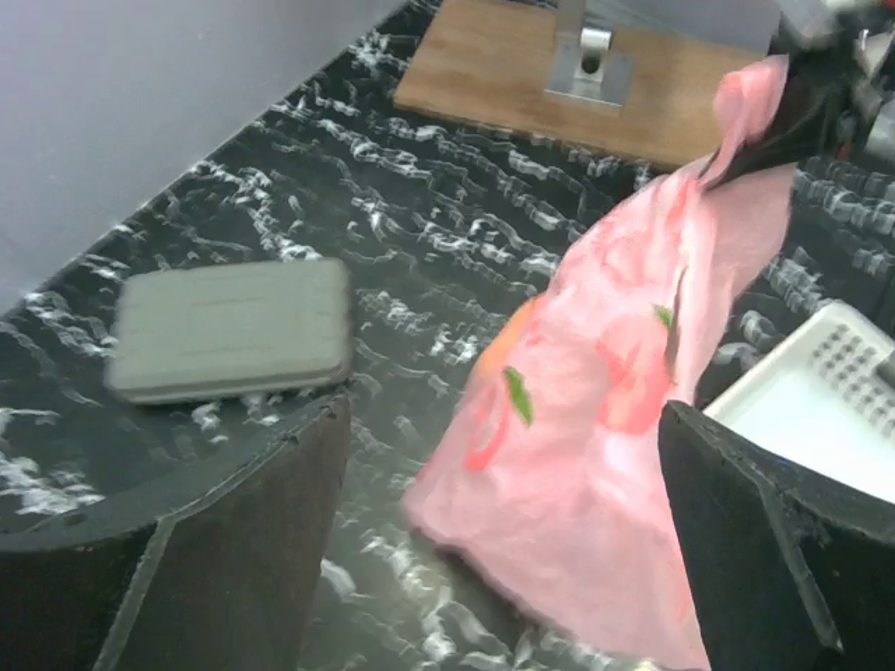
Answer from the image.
Picture-wise, does getting the grey case near x=227, y=329 to the bag near x=536, y=495 require moving it down or up?
down

Moving the bag near x=536, y=495 so it sits at the grey case near x=227, y=329: farther from the camera, or closer to the camera?
farther

In the wrist camera image, does the bag near x=536, y=495 need to be moved right or left to be at the grey case near x=227, y=329?
left

